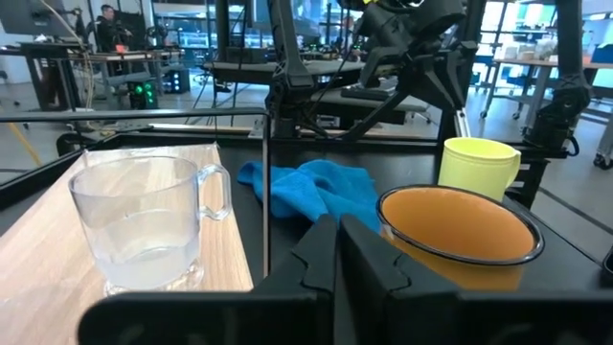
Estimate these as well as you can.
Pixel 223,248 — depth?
The depth is 27 centimeters.
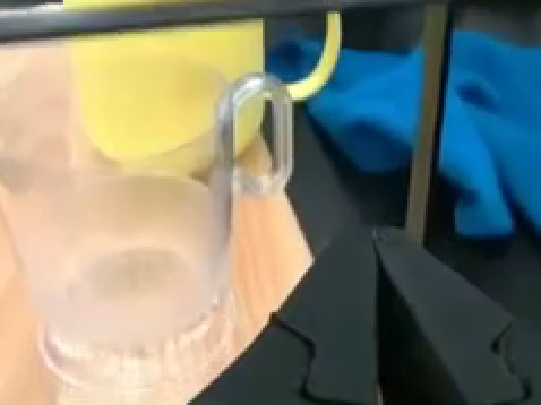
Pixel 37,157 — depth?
The depth is 23 centimeters.
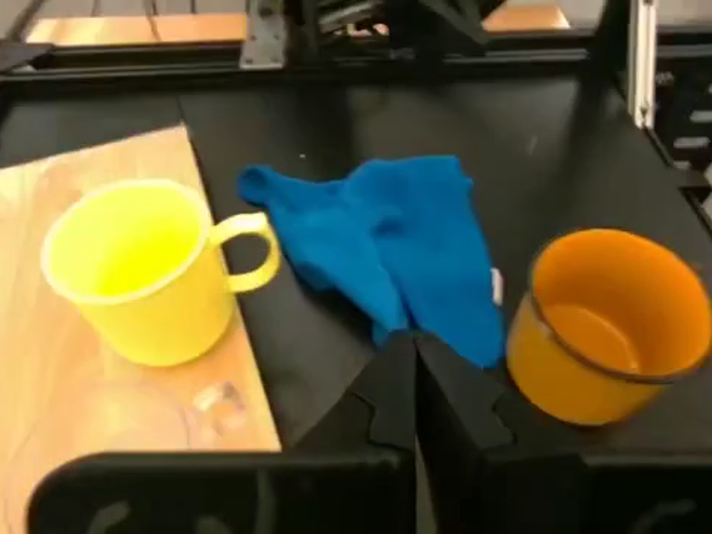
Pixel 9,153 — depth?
The depth is 53 centimeters.
